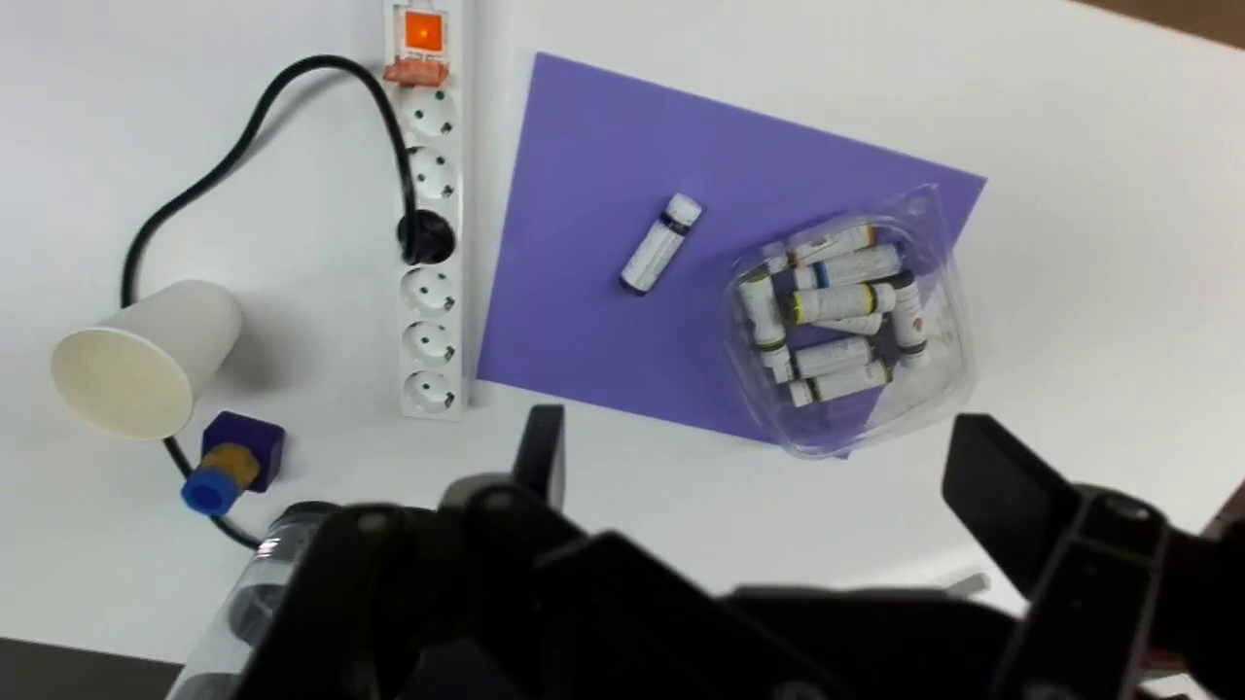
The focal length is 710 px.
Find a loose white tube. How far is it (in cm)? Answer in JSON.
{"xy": [661, 244], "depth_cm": 50.7}
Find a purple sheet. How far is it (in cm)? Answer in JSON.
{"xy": [603, 310], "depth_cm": 56.0}
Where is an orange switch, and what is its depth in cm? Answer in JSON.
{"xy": [423, 30], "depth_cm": 42.6}
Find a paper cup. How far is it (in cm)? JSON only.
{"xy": [195, 321], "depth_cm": 49.7}
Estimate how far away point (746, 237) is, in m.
0.531
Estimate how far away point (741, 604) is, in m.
0.096
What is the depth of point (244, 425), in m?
0.598
